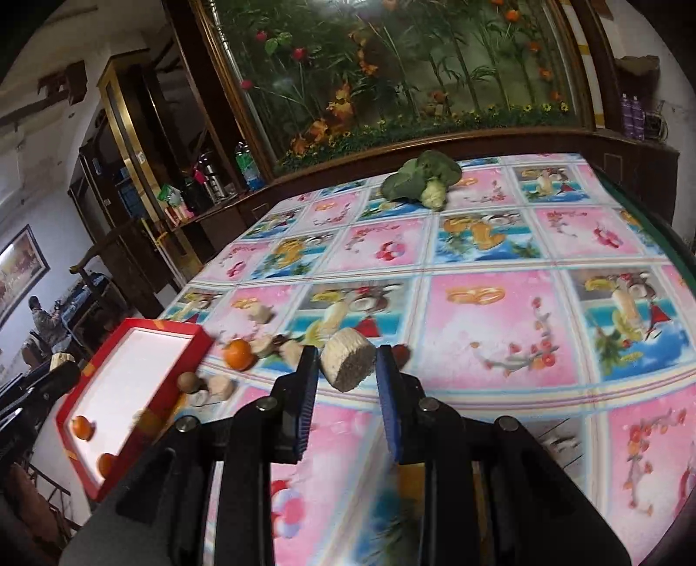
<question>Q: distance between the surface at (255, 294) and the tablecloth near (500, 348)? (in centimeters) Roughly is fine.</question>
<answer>Around 31 cm, point to point.</answer>
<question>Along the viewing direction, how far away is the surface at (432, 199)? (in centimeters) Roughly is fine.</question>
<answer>It's about 37 cm away.</answer>
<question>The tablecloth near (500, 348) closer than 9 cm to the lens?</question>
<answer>no</answer>
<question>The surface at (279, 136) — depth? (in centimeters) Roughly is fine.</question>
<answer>I'd say 134 cm.</answer>
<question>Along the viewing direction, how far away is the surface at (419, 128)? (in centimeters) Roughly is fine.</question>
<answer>The depth is 109 cm.</answer>
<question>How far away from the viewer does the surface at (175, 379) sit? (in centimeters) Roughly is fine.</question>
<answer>It's about 24 cm away.</answer>
